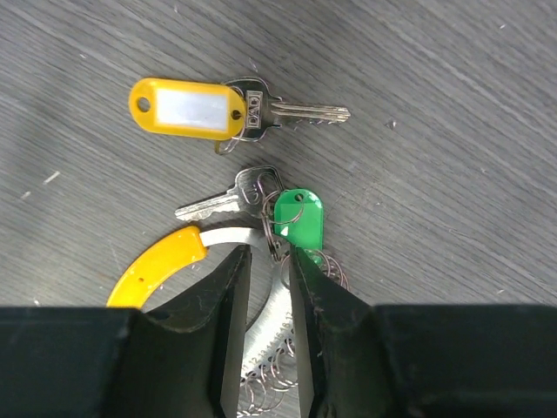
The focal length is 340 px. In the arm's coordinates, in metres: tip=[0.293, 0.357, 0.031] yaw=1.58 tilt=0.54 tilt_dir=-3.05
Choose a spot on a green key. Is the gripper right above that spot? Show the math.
Green key: pixel (305, 232)
Spot straight below the gripper: (270, 242)
Offset right in the image ≈ 0.015 m
Offset up in the image ≈ 0.006 m
Image right, in the arm's axes = (cos(yaw), sin(yaw)) = (cos(1.58), sin(1.58)) = (-0.009, 1.000)
Image up, in the arm's axes = (-sin(yaw), cos(yaw)) = (-1.000, -0.009)
Move = offset right · image right + offset up · image up = 0.015 · (-0.009, 1.000) + 0.006 · (-1.000, -0.009) = (-0.006, 0.015) m
Goal = tip + move = (0.293, 0.357) + (-0.006, 0.015) = (0.287, 0.372) m
Length of the move = √((-0.006)² + 0.015²) = 0.016 m
Lined up (within 0.02 m)? 0.016 < 0.02, so yes
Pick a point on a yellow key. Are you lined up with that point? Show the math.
Yellow key: pixel (205, 111)
Spot straight below the gripper: (270, 242)
Offset right in the image ≈ -0.025 m
Offset up in the image ≈ 0.059 m
Image right, in the arm's axes = (cos(yaw), sin(yaw)) = (cos(1.58), sin(1.58)) = (-0.009, 1.000)
Image up, in the arm's axes = (-sin(yaw), cos(yaw)) = (-1.000, -0.009)
Move = offset right · image right + offset up · image up = -0.025 · (-0.009, 1.000) + 0.059 · (-1.000, -0.009) = (-0.059, -0.026) m
Goal = tip + move = (0.293, 0.357) + (-0.059, -0.026) = (0.234, 0.331) m
Length of the move = √((-0.059)² + (-0.026)²) = 0.064 m
Lined up (within 0.02 m)? 0.064 ≥ 0.02, so no
